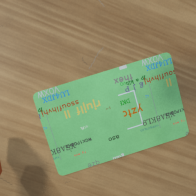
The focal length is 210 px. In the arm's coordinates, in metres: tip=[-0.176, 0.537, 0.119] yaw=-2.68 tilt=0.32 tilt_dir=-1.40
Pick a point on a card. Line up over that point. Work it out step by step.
Card: at (112, 113)
Where the gripper would land: (93, 145)
Gap right in the picture ≈ 0.011 m
Gap up in the picture ≈ 0.020 m
Picture right, in the arm's axes = (cos(yaw), sin(yaw)) = (cos(-2.68), sin(-2.68)) = (-0.895, -0.445)
Picture up, in the arm's axes = (-sin(yaw), cos(yaw)) = (0.445, -0.895)
Move = gap right × picture right + gap up × picture up = 0.011 × (-0.895, -0.445) + 0.020 × (0.445, -0.895) = (-0.001, -0.023) m
Target = tip + move = (-0.176, 0.537) + (-0.001, -0.023) = (-0.177, 0.514) m
Distance to move = √((-0.001)² + (-0.023)²) = 0.023 m
Lined up before the move (within 0.02 m)? 0.023 ≥ 0.02, so no
